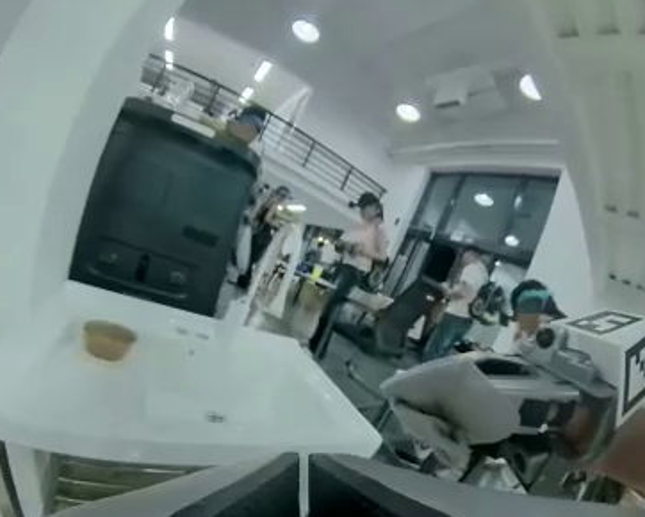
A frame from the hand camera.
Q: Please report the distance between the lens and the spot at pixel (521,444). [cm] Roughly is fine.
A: ~14 cm
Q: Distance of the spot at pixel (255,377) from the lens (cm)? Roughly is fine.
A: ~69 cm
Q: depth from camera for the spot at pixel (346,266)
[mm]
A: ~2393 mm
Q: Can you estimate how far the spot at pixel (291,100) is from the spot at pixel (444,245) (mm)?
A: ~4516 mm
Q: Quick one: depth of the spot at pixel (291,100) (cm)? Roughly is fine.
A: ~570 cm
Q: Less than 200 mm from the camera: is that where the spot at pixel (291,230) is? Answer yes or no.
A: no
